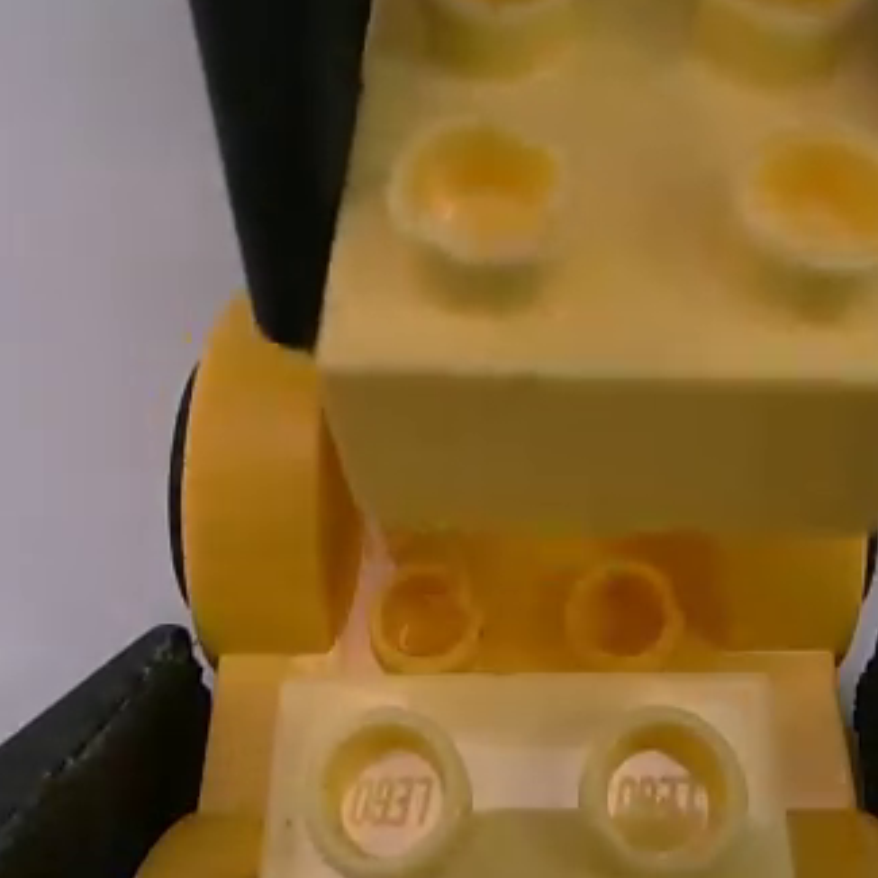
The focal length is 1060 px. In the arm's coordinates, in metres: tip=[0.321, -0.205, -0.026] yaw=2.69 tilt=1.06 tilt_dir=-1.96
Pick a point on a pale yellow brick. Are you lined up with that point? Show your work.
Pale yellow brick: pixel (538, 852)
Where the gripper would land if lowered straight down: (522, 693)
Error right in the image ≈ 0.003 m
Error up in the image ≈ -0.016 m
Image right, in the arm's axes = (cos(yaw), sin(yaw)) = (cos(2.69), sin(2.69)) = (-0.900, 0.436)
Image up, in the arm's axes = (-sin(yaw), cos(yaw)) = (-0.436, -0.900)
Move = error right · image right + error up · image up = 0.003 · (-0.900, 0.436) + (-0.016) · (-0.436, -0.900) = (0.004, 0.016) m
Target = tip + move = (0.321, -0.205) + (0.004, 0.016) = (0.325, -0.189) m
Distance to move = √(0.004² + 0.016²) = 0.016 m
Lined up (within 0.02 m)? 0.016 < 0.02, so yes
